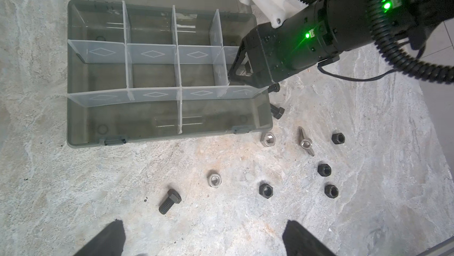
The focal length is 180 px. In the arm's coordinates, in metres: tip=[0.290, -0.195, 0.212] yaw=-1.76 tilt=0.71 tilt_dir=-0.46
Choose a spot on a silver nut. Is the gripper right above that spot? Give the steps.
Silver nut: at (267, 140)
Going straight down, the gripper lands at: (174, 190)
Offset right in the image: about 0.173 m
Offset up in the image: about 0.078 m
Image right, in the arm's axes = (cos(yaw), sin(yaw)) = (cos(-1.76), sin(-1.76)) = (-0.188, -0.982)
Image up, in the arm's axes = (-sin(yaw), cos(yaw)) = (0.982, -0.188)
Move = offset right * image right + offset up * image up = 0.173 * (-0.188, -0.982) + 0.078 * (0.982, -0.188) = (0.044, -0.185) m
Target = tip + move = (0.290, -0.195) + (0.044, -0.185) = (0.334, -0.380) m
Length of the move = sqrt(0.044^2 + (-0.185)^2) = 0.190 m
Lined up (within 0.02 m)? 0.190 >= 0.02, so no
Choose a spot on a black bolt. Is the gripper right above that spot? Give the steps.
Black bolt: at (173, 199)
Going straight down, the gripper lands at: (174, 190)
Offset right in the image: about -0.002 m
Offset up in the image: about -0.013 m
Image right, in the arm's axes = (cos(yaw), sin(yaw)) = (cos(-1.76), sin(-1.76)) = (-0.188, -0.982)
Image up, in the arm's axes = (-sin(yaw), cos(yaw)) = (0.982, -0.188)
Move = offset right * image right + offset up * image up = -0.002 * (-0.188, -0.982) + (-0.013) * (0.982, -0.188) = (-0.012, 0.004) m
Target = tip + move = (0.290, -0.195) + (-0.012, 0.004) = (0.278, -0.191) m
Length of the move = sqrt((-0.012)^2 + 0.004^2) = 0.013 m
Lined up (within 0.02 m)? 0.013 < 0.02, so yes
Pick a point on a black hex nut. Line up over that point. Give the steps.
Black hex nut: at (339, 138)
Going straight down, the gripper lands at: (174, 190)
Offset right in the image: about 0.344 m
Offset up in the image: about 0.088 m
Image right, in the arm's axes = (cos(yaw), sin(yaw)) = (cos(-1.76), sin(-1.76)) = (-0.188, -0.982)
Image up, in the arm's axes = (-sin(yaw), cos(yaw)) = (0.982, -0.188)
Move = offset right * image right + offset up * image up = 0.344 * (-0.188, -0.982) + 0.088 * (0.982, -0.188) = (0.022, -0.354) m
Target = tip + move = (0.290, -0.195) + (0.022, -0.354) = (0.312, -0.549) m
Length of the move = sqrt(0.022^2 + (-0.354)^2) = 0.355 m
Lined up already (within 0.02 m)? 0.355 >= 0.02, so no
